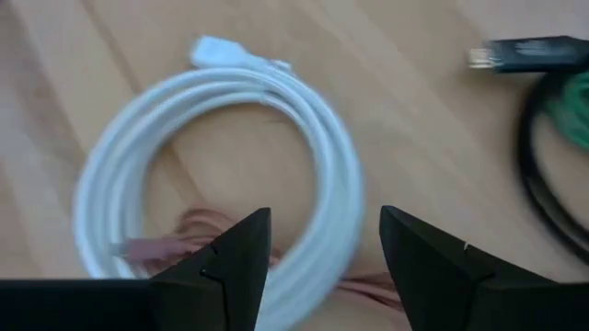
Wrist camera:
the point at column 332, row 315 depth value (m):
0.139
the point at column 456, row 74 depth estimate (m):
0.160
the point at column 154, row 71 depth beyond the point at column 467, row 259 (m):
0.114
